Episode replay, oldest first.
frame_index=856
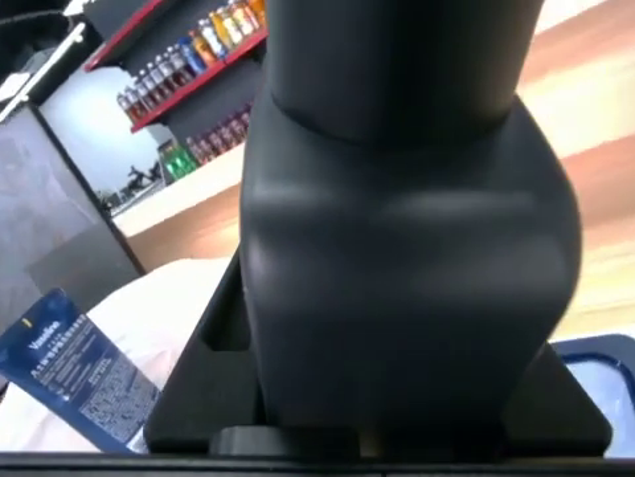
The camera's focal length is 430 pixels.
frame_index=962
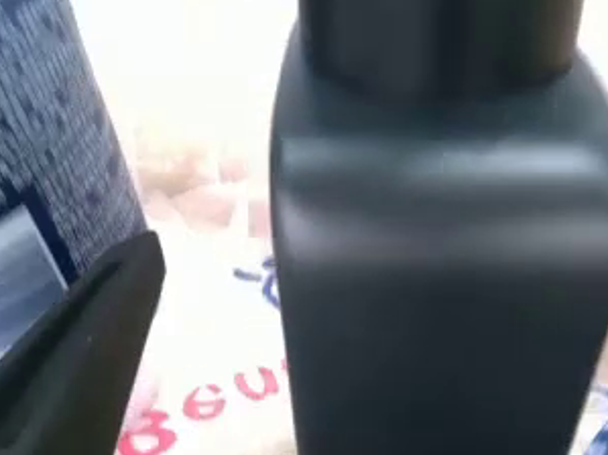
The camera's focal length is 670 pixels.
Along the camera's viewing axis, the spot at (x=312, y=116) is 64 millimetres out.
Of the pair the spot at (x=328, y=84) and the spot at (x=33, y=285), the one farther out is the spot at (x=33, y=285).
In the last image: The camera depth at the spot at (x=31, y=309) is 117 millimetres.
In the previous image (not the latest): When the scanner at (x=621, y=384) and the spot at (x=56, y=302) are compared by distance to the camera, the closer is the scanner at (x=621, y=384).
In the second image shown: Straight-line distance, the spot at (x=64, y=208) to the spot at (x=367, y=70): 76 millimetres.
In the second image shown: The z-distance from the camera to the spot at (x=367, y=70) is 64 millimetres.
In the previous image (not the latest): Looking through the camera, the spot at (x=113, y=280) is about 611 millimetres away.
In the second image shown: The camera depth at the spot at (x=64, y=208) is 122 millimetres.
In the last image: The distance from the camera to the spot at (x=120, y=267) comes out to 110 millimetres.
